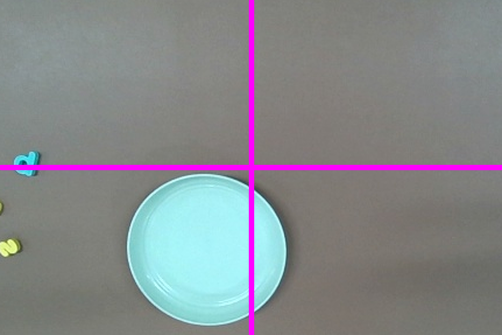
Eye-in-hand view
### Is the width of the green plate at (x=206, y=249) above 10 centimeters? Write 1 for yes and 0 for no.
1

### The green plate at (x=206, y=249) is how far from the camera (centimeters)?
roughly 58.4 centimeters

